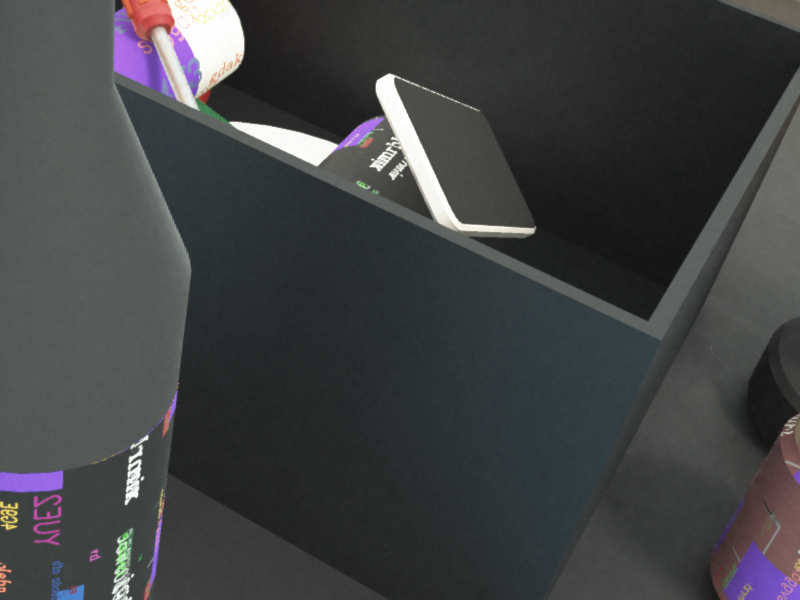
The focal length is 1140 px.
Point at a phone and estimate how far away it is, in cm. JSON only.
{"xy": [455, 162], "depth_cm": 48.9}
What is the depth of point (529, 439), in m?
0.38
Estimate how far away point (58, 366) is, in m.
0.26
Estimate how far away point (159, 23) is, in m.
0.50
